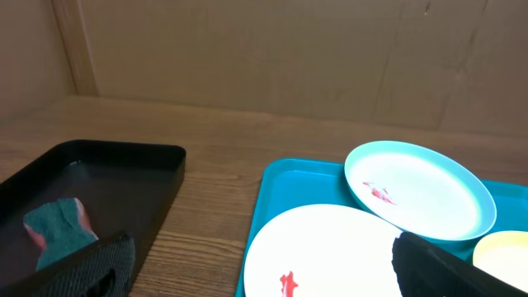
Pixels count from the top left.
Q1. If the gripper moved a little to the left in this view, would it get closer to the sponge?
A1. yes

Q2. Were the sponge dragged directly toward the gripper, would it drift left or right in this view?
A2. right

